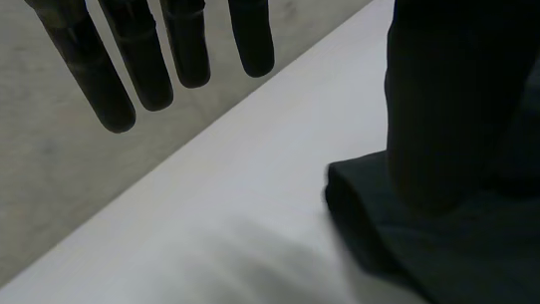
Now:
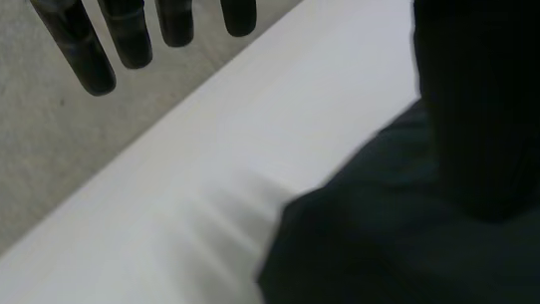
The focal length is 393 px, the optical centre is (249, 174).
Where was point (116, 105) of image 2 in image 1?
[106, 154]
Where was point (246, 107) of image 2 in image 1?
[242, 160]
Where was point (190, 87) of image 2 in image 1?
[182, 140]
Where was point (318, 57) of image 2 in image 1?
[316, 111]
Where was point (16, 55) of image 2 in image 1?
[2, 102]
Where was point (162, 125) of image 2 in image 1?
[152, 178]
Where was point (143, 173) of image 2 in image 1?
[129, 229]
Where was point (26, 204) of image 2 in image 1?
out of view
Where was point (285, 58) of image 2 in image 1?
[281, 112]
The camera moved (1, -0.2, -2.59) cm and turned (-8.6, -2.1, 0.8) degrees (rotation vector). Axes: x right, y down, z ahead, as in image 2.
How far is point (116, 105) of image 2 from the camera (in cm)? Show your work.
In image 1: (106, 154)
Lens distortion: small
Without the rotation = (106, 154) rotated by (8.6, 2.1, -0.8) degrees = (119, 97)
Shift in y = 97 - 105 = -8 px, too small to triangulate
Depth ~ 53.1 cm
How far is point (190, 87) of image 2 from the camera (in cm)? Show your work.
In image 1: (182, 140)
Lens distortion: small
Without the rotation = (182, 140) rotated by (8.6, 2.1, -0.8) degrees = (194, 81)
Shift in y = 81 - 87 = -6 px, too small to triangulate
Depth ~ 57.4 cm
